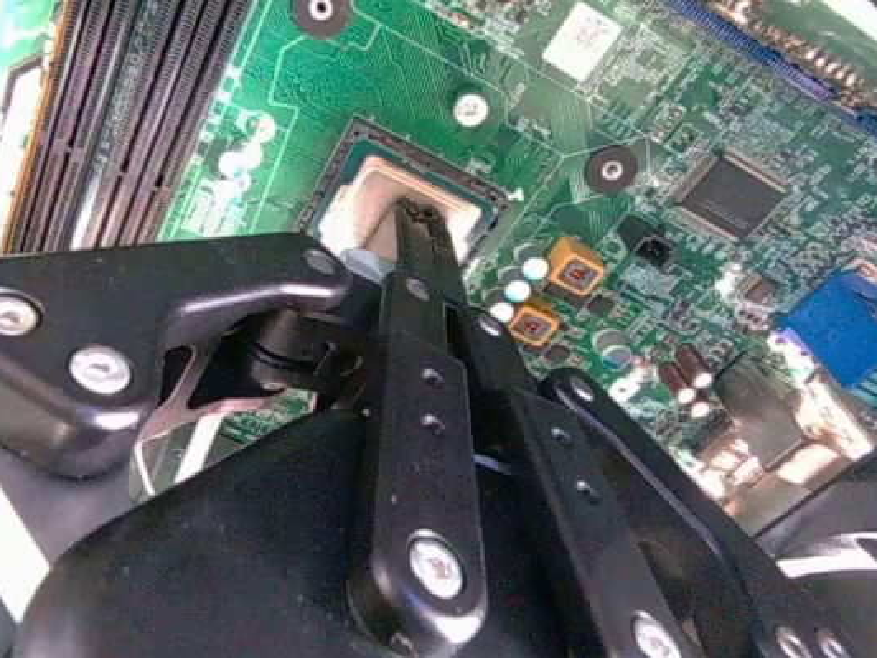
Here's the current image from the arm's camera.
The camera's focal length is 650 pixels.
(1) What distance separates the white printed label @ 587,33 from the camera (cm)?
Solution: 13.4 centimeters
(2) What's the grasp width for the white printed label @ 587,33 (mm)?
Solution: 11 millimeters
